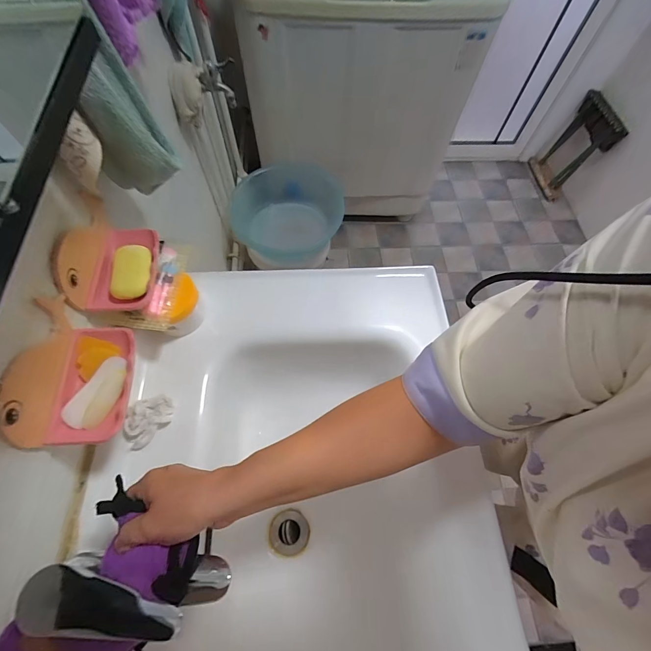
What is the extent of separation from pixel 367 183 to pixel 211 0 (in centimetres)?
70.7

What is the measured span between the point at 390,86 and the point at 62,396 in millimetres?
1004

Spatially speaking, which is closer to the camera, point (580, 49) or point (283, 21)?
point (283, 21)

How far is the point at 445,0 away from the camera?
86.4 cm

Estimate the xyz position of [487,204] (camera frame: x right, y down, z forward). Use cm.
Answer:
(76.1, -57.2, 157.7)

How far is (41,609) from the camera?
0.24 metres

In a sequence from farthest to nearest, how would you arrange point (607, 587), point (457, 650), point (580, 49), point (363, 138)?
1. point (580, 49)
2. point (363, 138)
3. point (457, 650)
4. point (607, 587)

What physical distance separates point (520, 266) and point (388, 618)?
1467 mm

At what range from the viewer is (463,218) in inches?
60.81

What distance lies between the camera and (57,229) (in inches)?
14.83

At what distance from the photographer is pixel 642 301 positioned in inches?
7.05

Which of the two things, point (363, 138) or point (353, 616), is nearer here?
point (353, 616)

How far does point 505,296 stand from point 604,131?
1.61 meters

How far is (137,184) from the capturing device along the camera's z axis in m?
0.43

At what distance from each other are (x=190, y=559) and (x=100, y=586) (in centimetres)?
6.6

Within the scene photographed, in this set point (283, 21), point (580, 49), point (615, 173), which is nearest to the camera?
point (283, 21)

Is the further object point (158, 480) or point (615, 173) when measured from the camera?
point (615, 173)

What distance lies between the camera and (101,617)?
0.816 feet

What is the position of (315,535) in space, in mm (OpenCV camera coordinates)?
(-15, 322, 514)

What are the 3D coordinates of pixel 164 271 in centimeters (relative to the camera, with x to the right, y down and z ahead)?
(-22.4, -7.5, 46.7)

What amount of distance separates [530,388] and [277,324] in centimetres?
41.4

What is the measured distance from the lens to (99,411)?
357 millimetres

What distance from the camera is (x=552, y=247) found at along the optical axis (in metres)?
1.48
